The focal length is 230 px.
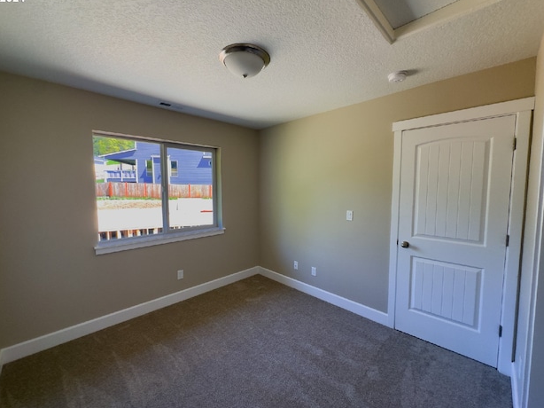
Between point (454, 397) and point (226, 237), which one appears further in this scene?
point (226, 237)

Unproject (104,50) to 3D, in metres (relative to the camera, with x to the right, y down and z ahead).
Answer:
(-1.12, -1.03, 1.53)

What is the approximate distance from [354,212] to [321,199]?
480 mm

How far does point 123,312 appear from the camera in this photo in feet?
8.23

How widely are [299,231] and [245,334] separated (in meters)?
1.49

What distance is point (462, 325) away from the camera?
205cm

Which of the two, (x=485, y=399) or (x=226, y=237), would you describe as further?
(x=226, y=237)

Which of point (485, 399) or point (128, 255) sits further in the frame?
point (128, 255)

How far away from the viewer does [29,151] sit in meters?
1.94

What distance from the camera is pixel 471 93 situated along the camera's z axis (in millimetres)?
1935

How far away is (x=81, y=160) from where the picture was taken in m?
2.20

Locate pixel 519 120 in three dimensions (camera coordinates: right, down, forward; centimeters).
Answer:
(182, -62, 174)

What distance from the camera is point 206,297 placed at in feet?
10.1

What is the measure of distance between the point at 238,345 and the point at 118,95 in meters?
2.73

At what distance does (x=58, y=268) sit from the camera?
6.96ft

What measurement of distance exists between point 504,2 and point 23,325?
396 centimetres

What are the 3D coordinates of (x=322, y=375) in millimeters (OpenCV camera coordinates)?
(396, 1339, 1828)

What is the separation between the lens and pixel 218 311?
2742mm

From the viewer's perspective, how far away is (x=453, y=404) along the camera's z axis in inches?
62.8

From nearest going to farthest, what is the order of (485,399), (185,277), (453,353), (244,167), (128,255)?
(485,399) → (453,353) → (128,255) → (185,277) → (244,167)

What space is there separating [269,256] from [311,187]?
137 centimetres

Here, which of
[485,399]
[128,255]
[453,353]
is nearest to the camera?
[485,399]

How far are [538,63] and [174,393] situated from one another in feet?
11.2
